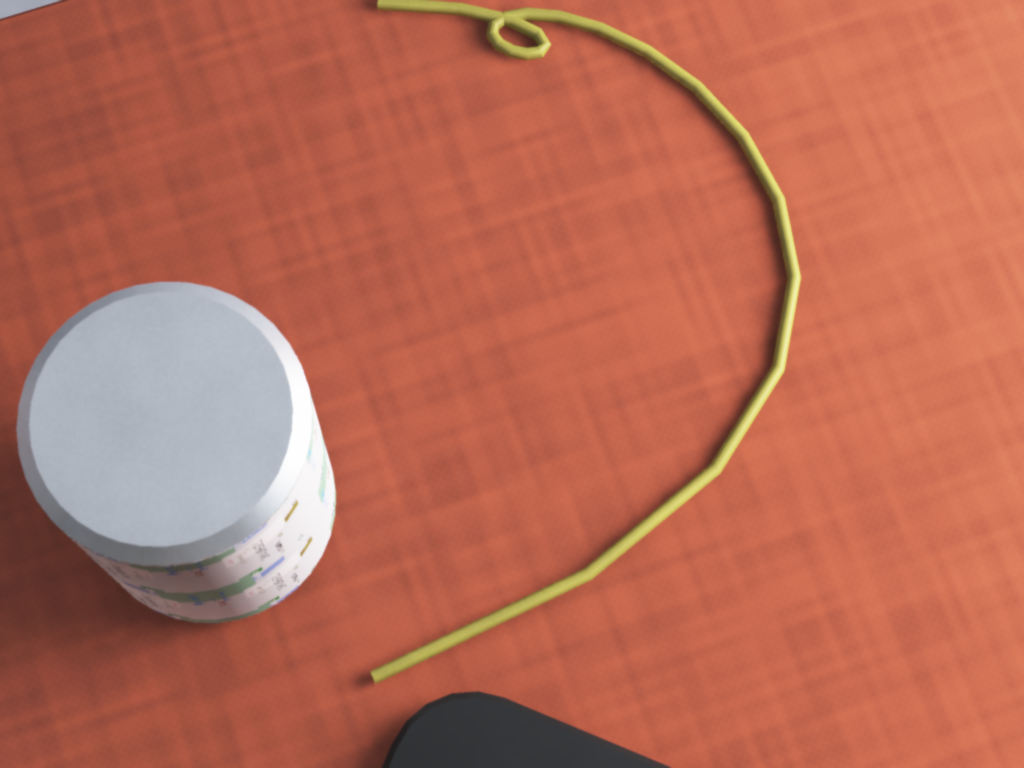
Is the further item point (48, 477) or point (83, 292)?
point (83, 292)

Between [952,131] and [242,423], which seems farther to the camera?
[952,131]

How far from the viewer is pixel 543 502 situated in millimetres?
579

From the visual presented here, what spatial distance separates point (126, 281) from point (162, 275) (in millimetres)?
11

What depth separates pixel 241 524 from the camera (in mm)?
464

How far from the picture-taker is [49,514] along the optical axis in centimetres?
46.5

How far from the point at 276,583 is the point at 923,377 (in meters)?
0.214

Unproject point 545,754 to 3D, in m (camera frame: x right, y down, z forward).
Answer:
(0.010, 0.109, 0.549)

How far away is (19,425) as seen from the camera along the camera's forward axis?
47.1cm

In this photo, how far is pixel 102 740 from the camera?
0.556 metres

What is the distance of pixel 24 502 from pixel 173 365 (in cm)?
12.6

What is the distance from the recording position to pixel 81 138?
1.987 feet

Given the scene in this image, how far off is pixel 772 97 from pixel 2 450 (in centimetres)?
27.2

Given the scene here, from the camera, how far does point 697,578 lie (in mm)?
574

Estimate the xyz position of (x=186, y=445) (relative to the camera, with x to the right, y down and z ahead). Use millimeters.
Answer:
(-81, 15, 467)

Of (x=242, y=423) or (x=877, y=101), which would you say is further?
(x=877, y=101)

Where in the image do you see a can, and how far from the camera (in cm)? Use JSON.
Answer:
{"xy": [180, 450], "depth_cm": 46.7}

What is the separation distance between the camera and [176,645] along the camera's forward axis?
564 millimetres
